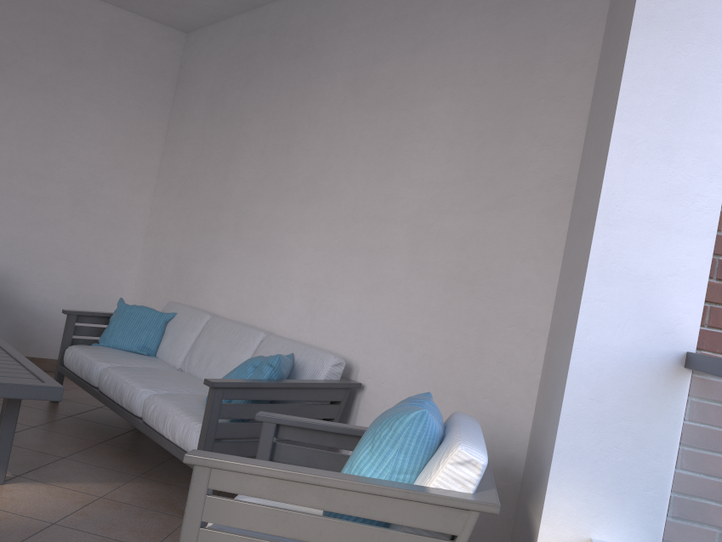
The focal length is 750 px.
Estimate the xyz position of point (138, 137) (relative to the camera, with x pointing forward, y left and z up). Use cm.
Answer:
(605, 181, 108)

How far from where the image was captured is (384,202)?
3.81 m

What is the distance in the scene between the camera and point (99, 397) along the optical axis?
4191mm

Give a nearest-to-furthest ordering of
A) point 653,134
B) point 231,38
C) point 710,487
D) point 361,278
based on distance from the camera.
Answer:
1. point 710,487
2. point 653,134
3. point 361,278
4. point 231,38

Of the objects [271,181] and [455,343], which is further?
[271,181]

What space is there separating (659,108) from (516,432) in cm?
132

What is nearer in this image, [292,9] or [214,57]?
[292,9]

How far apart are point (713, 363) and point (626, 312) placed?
0.32 metres

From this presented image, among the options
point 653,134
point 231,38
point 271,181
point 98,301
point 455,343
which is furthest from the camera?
point 98,301

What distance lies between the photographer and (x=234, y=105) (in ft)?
17.4

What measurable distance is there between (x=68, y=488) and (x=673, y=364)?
2510 mm

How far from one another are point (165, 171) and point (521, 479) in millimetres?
4176

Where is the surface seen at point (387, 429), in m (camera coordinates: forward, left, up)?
(2.08, -0.07, -0.43)

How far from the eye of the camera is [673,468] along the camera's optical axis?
2275mm

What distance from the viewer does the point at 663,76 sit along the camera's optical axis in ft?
7.64

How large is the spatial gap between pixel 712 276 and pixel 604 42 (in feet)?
3.52

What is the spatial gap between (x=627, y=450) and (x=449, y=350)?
43.5 inches

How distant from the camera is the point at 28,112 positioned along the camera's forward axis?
552 cm

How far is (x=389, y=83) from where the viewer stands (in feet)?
12.9

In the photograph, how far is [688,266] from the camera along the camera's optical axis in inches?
90.4

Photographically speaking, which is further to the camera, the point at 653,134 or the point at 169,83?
the point at 169,83

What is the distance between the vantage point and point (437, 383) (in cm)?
332

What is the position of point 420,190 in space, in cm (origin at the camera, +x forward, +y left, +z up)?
(361, -28, 39)
